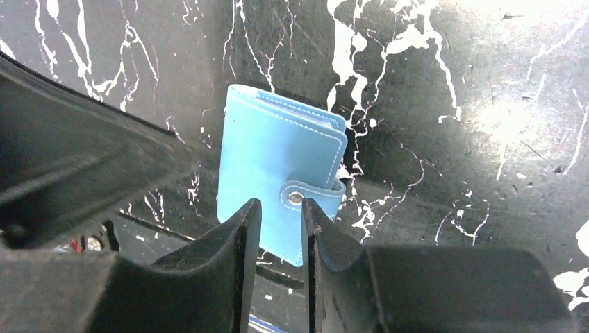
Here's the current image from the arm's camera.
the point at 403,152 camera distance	17.0 cm.
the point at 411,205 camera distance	18.2 cm.
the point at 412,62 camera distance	14.9 cm.
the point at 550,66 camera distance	13.0 cm.
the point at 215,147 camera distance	22.0 cm.
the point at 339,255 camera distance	7.8 cm.
